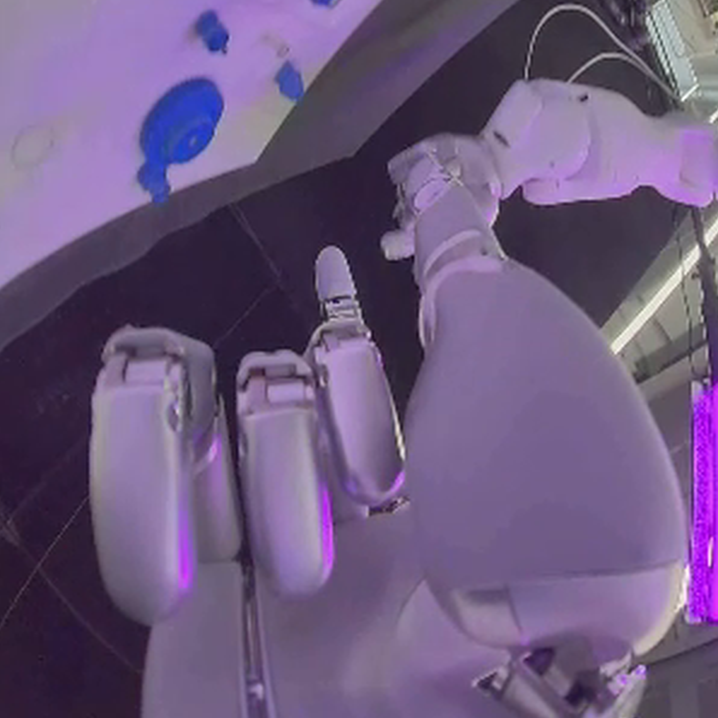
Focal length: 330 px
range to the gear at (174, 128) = 17.1 cm.
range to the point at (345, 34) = 24.2 cm.
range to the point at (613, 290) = 113.7 cm.
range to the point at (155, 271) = 67.3 cm.
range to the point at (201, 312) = 78.9 cm.
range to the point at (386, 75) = 41.8 cm.
